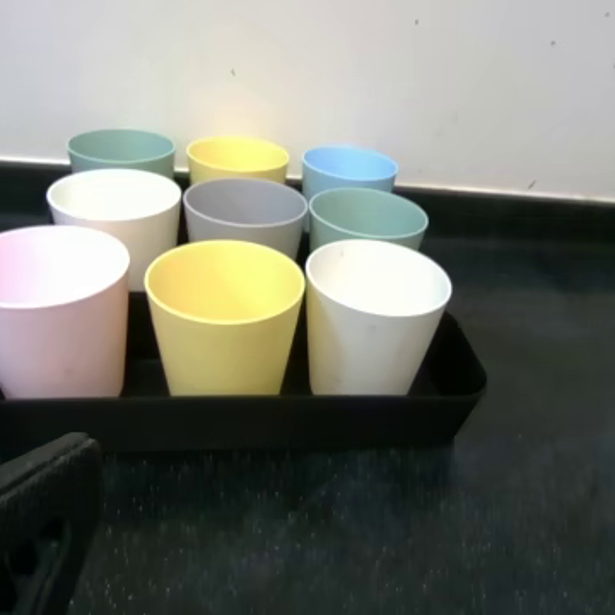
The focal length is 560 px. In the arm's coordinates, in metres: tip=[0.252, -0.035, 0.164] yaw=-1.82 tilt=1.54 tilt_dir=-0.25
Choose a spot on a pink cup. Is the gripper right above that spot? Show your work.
Pink cup: pixel (43, 308)
Going straight down, the gripper lands: below the image
Error right in the image ≈ -0.124 m
Error up in the image ≈ 0.122 m
Image right, in the arm's axes = (cos(yaw), sin(yaw)) = (cos(-1.82), sin(-1.82)) = (-0.247, -0.969)
Image up, in the arm's axes = (-sin(yaw), cos(yaw)) = (0.969, -0.247)
Move = error right × image right + error up × image up = -0.124 × (-0.247, -0.969) + 0.122 × (0.969, -0.247) = (0.149, 0.090) m
Goal = tip + move = (0.252, -0.035) + (0.149, 0.090) = (0.401, 0.055) m
Distance to move = √(0.149² + 0.090²) = 0.174 m
Lined up (within 0.02 m)? 0.174 ≥ 0.02, so no
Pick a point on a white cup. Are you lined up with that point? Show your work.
White cup: pixel (378, 316)
Going straight down, the gripper lands: below the image
Error right in the image ≈ 0.014 m
Error up in the image ≈ 0.152 m
Image right, in the arm's axes = (cos(yaw), sin(yaw)) = (cos(-1.82), sin(-1.82)) = (-0.247, -0.969)
Image up, in the arm's axes = (-sin(yaw), cos(yaw)) = (0.969, -0.247)
Move = error right × image right + error up × image up = 0.014 × (-0.247, -0.969) + 0.152 × (0.969, -0.247) = (0.144, -0.051) m
Goal = tip + move = (0.252, -0.035) + (0.144, -0.051) = (0.396, -0.086) m
Distance to move = √(0.144² + (-0.051)²) = 0.153 m
Lined up (within 0.02 m)? 0.153 ≥ 0.02, so no
